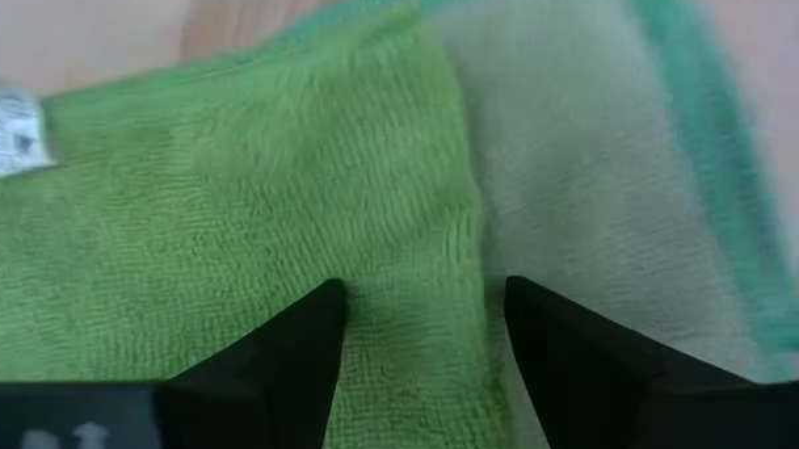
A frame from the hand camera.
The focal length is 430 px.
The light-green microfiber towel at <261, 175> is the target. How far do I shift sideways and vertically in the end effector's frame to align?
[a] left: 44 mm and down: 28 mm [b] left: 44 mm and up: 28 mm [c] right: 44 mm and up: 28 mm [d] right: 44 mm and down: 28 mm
b

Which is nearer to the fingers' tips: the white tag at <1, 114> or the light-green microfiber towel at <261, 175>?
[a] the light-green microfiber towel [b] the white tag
a

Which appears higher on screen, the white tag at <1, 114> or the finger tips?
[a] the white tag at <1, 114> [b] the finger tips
a

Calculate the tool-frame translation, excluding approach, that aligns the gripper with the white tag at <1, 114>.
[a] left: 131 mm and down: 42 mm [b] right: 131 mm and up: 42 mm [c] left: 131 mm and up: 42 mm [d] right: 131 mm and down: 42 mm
c

